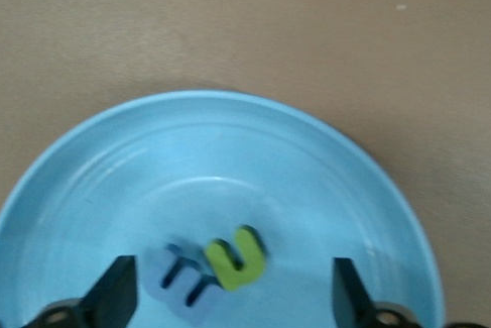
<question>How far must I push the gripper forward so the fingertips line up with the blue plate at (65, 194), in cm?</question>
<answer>1.6</answer>
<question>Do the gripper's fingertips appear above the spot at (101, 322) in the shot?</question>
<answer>yes</answer>
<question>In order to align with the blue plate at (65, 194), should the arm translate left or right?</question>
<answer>left</answer>
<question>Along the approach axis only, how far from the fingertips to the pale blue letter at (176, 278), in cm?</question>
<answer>1.7</answer>
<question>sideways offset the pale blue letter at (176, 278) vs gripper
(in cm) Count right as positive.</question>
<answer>-2.8</answer>
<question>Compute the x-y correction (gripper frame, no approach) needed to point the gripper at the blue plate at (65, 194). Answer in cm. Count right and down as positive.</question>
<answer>-7.8, -3.5</answer>
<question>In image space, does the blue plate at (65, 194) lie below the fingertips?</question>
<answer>no</answer>
